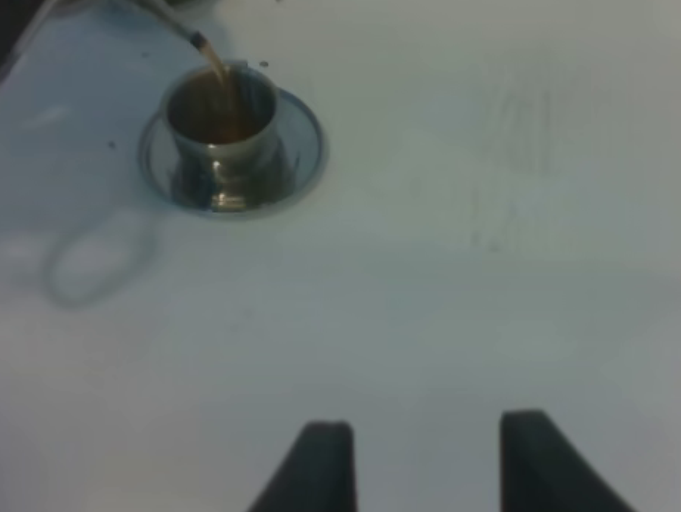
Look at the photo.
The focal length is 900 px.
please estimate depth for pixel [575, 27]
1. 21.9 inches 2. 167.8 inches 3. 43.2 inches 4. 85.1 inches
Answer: 1
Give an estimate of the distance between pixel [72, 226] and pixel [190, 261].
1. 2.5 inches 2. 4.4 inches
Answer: 1
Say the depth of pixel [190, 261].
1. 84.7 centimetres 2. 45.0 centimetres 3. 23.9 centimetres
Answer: 2
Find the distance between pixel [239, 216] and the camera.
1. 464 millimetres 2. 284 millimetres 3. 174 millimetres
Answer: 1
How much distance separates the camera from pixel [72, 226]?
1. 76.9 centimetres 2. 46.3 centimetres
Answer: 2
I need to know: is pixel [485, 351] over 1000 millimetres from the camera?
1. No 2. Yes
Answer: 1
